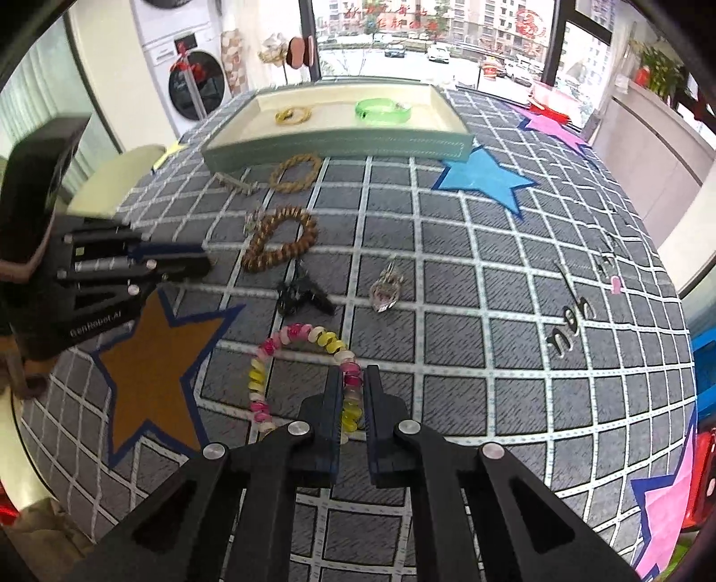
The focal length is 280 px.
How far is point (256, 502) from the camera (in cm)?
4.8
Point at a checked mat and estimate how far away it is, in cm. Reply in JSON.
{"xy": [470, 278], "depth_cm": 17.3}
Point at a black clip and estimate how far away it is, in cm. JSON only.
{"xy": [300, 293], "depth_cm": 15.5}
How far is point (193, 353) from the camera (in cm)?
15.6
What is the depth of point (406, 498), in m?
0.11
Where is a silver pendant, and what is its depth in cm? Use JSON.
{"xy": [387, 287], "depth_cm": 16.9}
